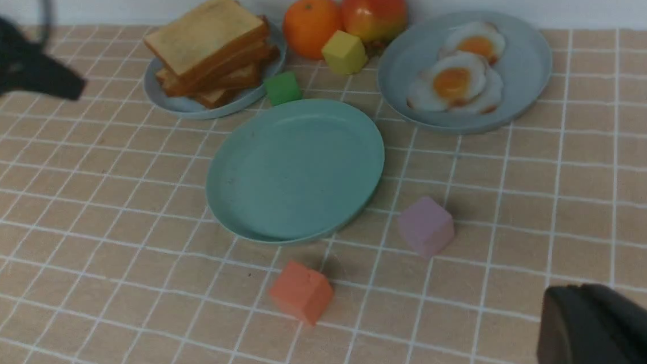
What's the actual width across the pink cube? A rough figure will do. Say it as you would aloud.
forty-three millimetres
